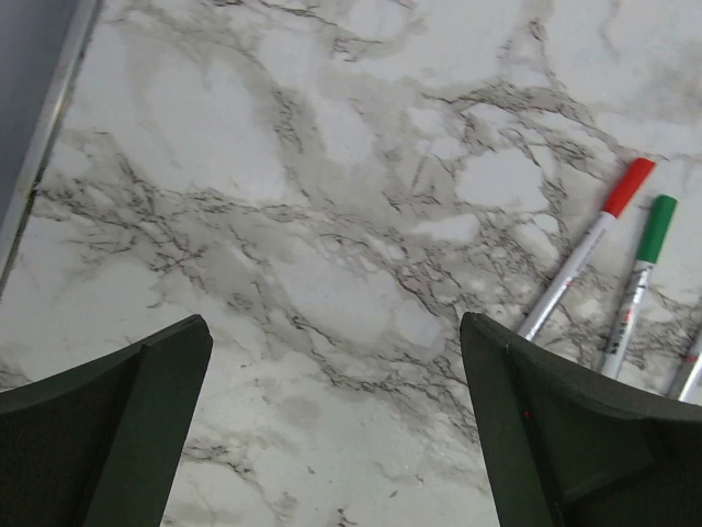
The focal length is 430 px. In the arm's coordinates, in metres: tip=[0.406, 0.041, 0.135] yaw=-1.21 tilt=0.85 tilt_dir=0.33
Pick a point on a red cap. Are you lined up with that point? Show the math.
Red cap: at (627, 187)
Going straight down, the gripper lands at: (336, 295)
Error right in the picture ≈ 0.179 m
Error up in the picture ≈ 0.066 m
Picture right, in the arm's axes = (cos(yaw), sin(yaw)) = (cos(-1.21), sin(-1.21)) = (0.353, -0.936)
Picture up, in the arm's axes = (-sin(yaw), cos(yaw)) = (0.936, 0.353)
Move = error right * picture right + error up * picture up = 0.179 * (0.353, -0.936) + 0.066 * (0.936, 0.353) = (0.125, -0.144) m
New position = tip + move = (0.406, 0.041) + (0.125, -0.144) = (0.531, -0.103) m
Length of the move = sqrt(0.125^2 + (-0.144)^2) = 0.191 m
Lined up (within 0.02 m)? 0.191 >= 0.02, so no
